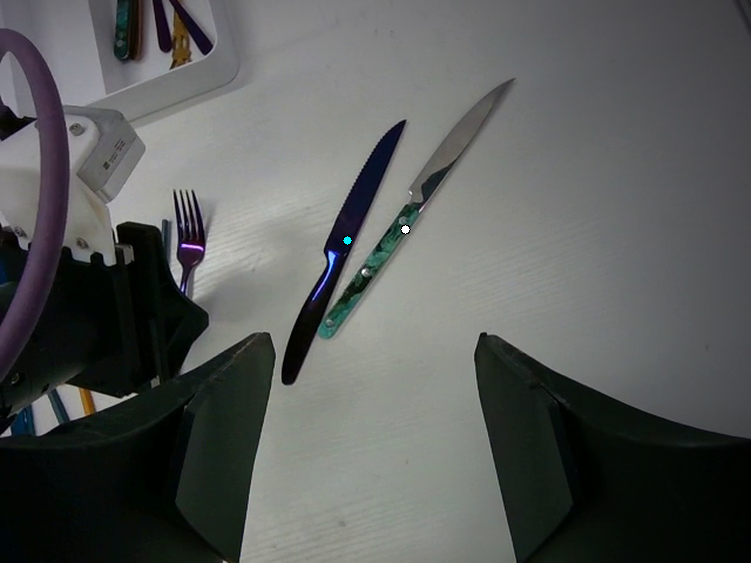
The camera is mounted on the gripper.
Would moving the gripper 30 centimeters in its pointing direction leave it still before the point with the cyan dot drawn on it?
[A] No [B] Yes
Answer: A
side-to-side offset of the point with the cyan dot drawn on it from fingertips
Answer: 1.9 centimeters left.
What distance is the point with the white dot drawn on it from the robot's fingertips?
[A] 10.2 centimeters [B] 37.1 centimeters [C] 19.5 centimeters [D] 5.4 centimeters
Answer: C
